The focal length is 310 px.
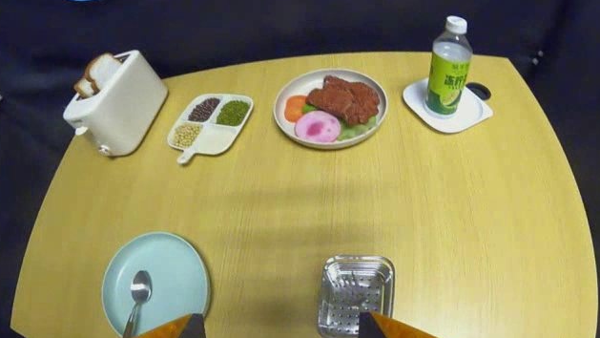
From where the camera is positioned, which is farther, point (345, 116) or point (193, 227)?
point (345, 116)

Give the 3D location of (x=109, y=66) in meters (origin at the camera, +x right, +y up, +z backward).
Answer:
(-0.405, 0.269, -0.555)

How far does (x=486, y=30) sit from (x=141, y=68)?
870 mm

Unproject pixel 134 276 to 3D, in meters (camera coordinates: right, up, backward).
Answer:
(-0.273, -0.197, -0.433)

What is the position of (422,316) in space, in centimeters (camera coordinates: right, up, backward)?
(16.1, -21.1, -33.7)

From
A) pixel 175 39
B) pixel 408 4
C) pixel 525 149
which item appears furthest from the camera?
pixel 175 39

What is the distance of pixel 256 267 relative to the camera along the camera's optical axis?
0.421 m

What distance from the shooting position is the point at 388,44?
0.732 metres

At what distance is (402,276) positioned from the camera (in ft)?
1.239

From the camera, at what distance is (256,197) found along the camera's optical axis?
1.634ft

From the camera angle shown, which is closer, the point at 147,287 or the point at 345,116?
the point at 147,287

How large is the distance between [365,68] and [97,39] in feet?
2.347

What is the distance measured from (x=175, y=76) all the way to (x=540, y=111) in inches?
36.00

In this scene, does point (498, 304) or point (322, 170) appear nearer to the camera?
point (498, 304)

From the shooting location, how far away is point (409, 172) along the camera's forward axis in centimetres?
48.0

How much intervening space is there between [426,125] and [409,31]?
1.149 feet

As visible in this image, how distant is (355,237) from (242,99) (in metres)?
0.404

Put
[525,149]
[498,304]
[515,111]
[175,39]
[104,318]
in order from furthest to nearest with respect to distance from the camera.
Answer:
[175,39] > [515,111] > [525,149] > [104,318] > [498,304]

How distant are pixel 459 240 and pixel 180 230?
43.4cm

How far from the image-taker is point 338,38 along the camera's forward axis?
28.49 inches

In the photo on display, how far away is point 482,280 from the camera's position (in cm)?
34.9

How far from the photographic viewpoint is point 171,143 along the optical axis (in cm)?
59.6

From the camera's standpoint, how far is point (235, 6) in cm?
63.2
